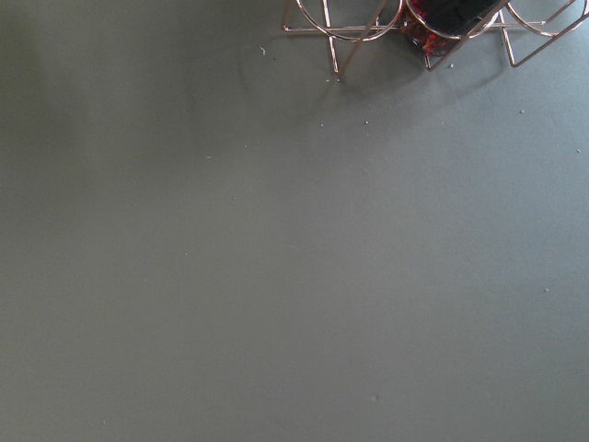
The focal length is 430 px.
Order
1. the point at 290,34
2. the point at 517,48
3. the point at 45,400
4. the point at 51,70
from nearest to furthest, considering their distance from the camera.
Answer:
the point at 45,400 < the point at 51,70 < the point at 290,34 < the point at 517,48

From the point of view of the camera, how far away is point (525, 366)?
1.230ft

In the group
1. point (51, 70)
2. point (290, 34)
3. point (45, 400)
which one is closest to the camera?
point (45, 400)

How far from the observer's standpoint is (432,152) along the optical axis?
1.267 ft

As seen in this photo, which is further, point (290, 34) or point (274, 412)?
point (290, 34)

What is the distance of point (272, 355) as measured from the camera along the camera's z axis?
33.8 centimetres

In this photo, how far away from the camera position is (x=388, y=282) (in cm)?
36.3

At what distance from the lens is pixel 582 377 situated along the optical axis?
15.10 inches

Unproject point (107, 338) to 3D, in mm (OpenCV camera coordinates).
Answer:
(-140, 85, 318)

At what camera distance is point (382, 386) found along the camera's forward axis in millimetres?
350

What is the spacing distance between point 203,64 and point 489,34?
0.275m

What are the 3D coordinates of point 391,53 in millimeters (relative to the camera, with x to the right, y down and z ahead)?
(89, -155, 392)

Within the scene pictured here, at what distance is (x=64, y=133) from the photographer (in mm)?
332

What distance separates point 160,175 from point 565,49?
413 mm

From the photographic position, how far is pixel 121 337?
320mm

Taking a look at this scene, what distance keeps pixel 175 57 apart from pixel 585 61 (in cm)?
40.2

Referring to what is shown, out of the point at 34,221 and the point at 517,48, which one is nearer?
the point at 34,221

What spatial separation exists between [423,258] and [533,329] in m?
0.120

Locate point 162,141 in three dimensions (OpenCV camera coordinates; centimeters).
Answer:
(-10.7, -6.6, 34.4)

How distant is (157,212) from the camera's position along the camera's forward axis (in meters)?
0.336

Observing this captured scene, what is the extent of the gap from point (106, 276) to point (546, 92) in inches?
17.06

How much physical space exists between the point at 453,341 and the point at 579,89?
283 mm

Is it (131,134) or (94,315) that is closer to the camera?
(94,315)
